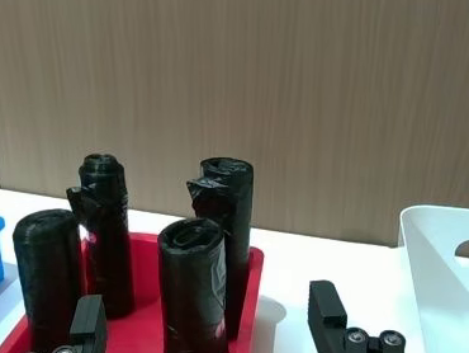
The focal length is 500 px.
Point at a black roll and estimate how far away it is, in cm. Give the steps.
Pixel: (190, 243)
Endpoints: (162, 314), (223, 312)
Size in the image = sqrt((223 - 162)^2 + (314 - 312)^2) = 61 px
Physical size: about 4.2 cm
Depth = focal length * physical size / size in the image = 500 * 4.2 / 61 = 34.4 cm
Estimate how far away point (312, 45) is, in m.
0.55
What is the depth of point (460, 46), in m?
0.50
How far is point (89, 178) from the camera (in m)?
0.44
